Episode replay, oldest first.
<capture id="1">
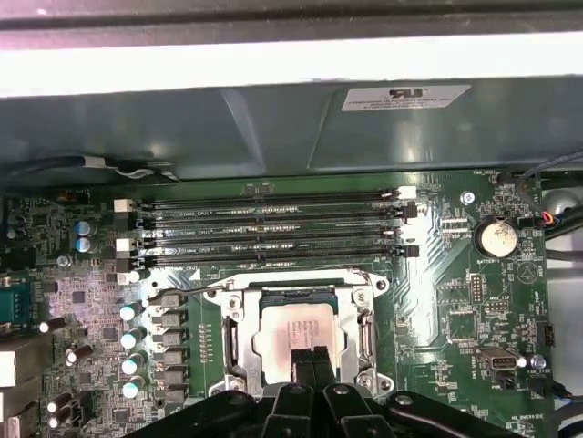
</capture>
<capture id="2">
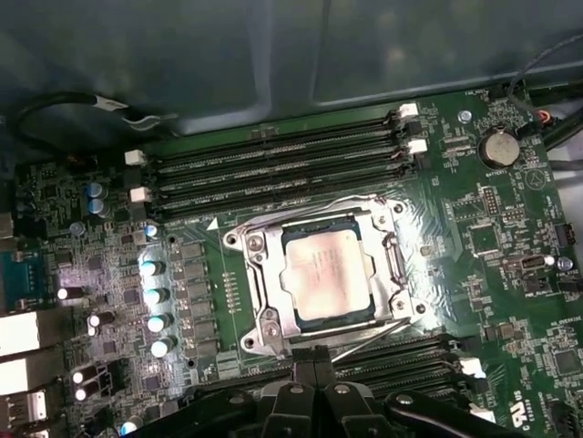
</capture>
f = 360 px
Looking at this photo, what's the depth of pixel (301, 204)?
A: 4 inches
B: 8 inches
B
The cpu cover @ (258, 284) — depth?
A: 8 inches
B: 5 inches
A
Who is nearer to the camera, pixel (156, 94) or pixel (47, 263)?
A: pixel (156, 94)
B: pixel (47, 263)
A
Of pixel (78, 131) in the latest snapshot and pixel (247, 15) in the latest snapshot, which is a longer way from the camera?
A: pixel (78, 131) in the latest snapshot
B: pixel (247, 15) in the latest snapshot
A
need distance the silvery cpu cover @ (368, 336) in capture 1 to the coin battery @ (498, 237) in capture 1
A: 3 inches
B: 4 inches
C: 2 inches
B
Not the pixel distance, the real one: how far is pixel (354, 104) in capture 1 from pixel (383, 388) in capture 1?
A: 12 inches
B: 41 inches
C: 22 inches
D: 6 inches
D
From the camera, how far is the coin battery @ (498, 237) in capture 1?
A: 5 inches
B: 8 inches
B
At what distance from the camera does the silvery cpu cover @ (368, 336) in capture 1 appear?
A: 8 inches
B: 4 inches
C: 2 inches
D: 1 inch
A
